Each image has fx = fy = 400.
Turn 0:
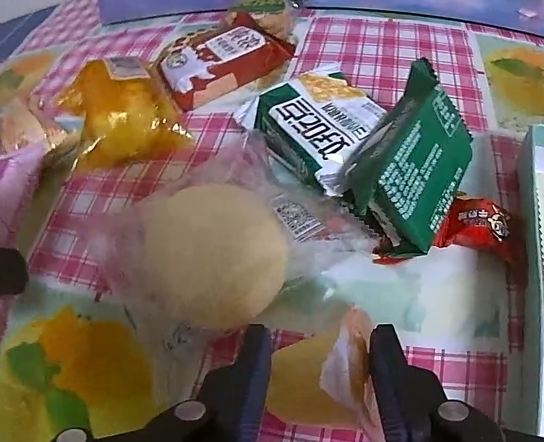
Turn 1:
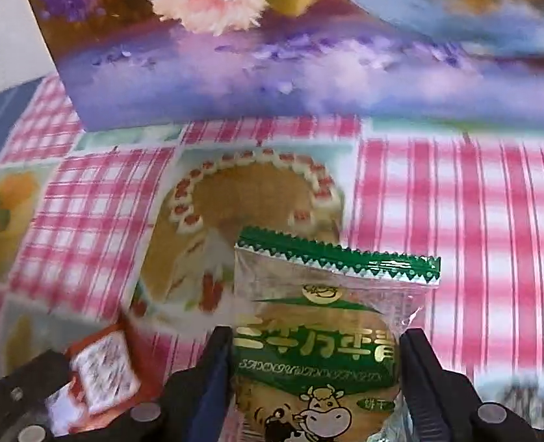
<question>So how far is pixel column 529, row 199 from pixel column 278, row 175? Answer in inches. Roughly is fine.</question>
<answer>Roughly 6 inches in a straight line.</answer>
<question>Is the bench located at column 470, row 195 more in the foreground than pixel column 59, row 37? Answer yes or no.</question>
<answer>Yes</answer>
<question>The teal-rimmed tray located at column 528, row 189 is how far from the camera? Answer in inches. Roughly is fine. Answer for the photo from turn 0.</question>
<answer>The camera is 6 inches from the teal-rimmed tray located at column 528, row 189.</answer>
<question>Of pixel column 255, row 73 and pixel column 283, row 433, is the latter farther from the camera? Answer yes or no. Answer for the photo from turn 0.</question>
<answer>No</answer>
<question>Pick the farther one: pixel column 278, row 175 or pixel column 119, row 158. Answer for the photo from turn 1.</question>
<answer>The more distant is pixel column 119, row 158.</answer>
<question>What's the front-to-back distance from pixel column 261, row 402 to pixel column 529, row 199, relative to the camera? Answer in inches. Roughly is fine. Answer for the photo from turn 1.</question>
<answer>Just about 3 inches.</answer>
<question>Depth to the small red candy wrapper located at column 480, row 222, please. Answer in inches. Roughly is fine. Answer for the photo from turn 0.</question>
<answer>About 6 inches from the camera.</answer>
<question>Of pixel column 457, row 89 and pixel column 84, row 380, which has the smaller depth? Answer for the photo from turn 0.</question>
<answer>Should be pixel column 84, row 380.</answer>
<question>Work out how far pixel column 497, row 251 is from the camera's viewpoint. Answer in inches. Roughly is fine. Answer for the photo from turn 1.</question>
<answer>Depth: 7 inches.</answer>
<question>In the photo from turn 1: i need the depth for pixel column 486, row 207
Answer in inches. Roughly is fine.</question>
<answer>7 inches, roughly.</answer>
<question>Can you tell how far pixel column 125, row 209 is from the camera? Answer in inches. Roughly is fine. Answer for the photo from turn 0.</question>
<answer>Depth: 8 inches.</answer>
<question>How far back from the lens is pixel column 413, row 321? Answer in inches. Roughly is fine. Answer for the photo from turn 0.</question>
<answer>Its depth is about 6 inches.</answer>
